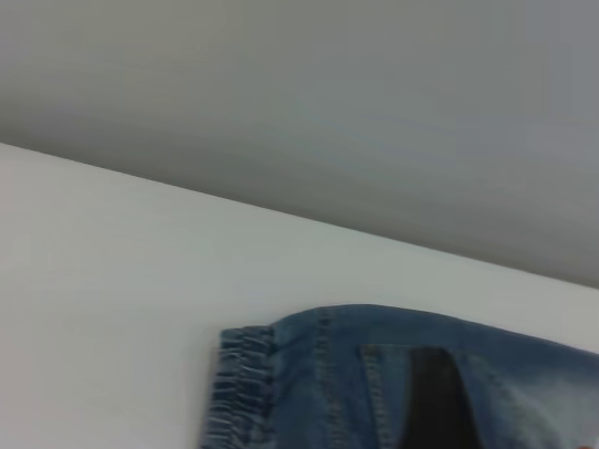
Input: How far back from the lens is the surface at (235, 72) in cm?
Output: 64.0
Input: What's farther from the viewpoint: the surface at (401, 294) or the surface at (399, 226)?
Output: surface at (399, 226)
Input: Determine the distance from the surface at (399, 226) to the surface at (245, 386). (in cm)
Output: 33.3
Input: How far does the surface at (574, 320) lie from the point of view of this shot in cm?
Output: 69.4
